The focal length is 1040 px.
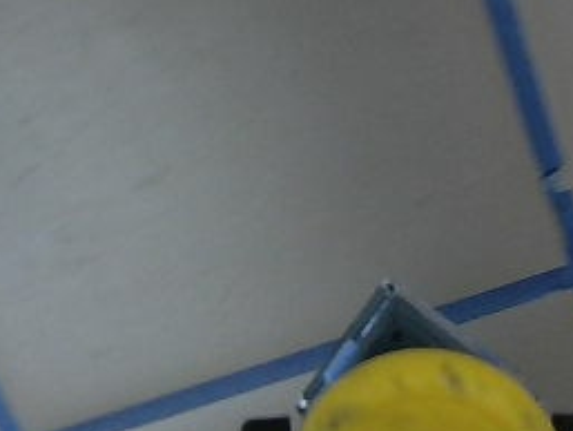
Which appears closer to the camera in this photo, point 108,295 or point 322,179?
point 322,179

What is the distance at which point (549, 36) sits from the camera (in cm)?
35.1

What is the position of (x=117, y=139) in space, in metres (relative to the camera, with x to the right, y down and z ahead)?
(-0.062, -0.028, 0.381)

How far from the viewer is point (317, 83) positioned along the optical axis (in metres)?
0.365

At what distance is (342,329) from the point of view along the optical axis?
0.408 meters

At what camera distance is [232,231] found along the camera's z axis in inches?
15.49

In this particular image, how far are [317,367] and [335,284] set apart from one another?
3.8cm

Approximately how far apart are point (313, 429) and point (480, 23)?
235 millimetres

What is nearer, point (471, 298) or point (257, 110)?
point (257, 110)

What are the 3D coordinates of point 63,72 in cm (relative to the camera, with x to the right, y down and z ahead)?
(-8.0, -5.1, 37.1)

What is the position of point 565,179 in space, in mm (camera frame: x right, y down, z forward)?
(101, -13, 373)

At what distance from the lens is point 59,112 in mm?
378

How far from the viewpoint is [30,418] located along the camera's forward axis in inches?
17.22

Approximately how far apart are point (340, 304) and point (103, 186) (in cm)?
10.0

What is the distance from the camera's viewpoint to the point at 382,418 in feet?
0.459

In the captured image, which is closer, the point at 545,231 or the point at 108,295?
the point at 545,231

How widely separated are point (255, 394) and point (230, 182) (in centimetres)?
9.3

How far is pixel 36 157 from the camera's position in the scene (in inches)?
15.24

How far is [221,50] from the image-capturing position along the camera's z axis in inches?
14.29

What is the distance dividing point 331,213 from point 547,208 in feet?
0.262

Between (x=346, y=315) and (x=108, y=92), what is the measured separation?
0.409 ft
